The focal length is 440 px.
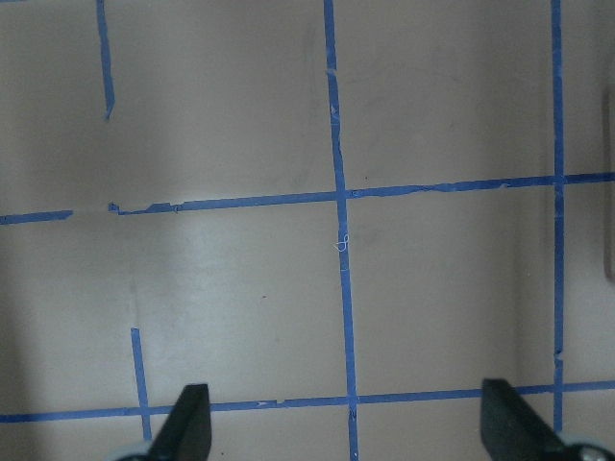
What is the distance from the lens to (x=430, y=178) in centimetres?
48.6

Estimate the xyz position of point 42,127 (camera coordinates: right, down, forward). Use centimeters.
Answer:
(-29.8, -11.1, 48.8)

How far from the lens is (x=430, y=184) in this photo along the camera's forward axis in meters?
0.487

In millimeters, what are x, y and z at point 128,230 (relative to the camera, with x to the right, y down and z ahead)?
(-208, 3, 500)

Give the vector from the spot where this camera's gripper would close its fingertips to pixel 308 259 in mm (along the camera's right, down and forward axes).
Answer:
(-15, -24, 340)

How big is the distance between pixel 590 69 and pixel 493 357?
1.088 ft

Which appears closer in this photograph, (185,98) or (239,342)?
(185,98)

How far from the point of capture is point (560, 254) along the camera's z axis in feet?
1.618

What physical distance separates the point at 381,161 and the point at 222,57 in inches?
8.04

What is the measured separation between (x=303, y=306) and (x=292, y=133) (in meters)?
0.195

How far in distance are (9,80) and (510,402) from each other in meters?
0.568

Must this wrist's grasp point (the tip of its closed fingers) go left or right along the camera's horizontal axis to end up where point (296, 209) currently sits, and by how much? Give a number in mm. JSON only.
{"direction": "left", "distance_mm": 29}

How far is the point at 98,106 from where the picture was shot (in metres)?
0.484

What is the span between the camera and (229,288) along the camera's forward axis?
0.506 metres

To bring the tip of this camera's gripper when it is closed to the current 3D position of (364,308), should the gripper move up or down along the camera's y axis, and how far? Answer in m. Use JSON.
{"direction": "down", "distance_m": 0.032}

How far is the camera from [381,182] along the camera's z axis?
488 millimetres

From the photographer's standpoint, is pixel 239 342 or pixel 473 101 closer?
pixel 473 101

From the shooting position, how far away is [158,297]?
1.669ft

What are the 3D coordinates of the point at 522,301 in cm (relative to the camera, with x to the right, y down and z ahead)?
(23.6, 8.3, 50.1)

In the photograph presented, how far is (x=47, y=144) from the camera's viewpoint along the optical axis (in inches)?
19.29

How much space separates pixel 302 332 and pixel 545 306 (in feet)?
0.908

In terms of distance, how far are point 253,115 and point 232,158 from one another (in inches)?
2.06

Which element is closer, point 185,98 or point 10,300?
point 185,98

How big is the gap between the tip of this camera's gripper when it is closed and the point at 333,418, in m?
0.398

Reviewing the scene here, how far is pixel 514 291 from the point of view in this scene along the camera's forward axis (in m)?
0.500
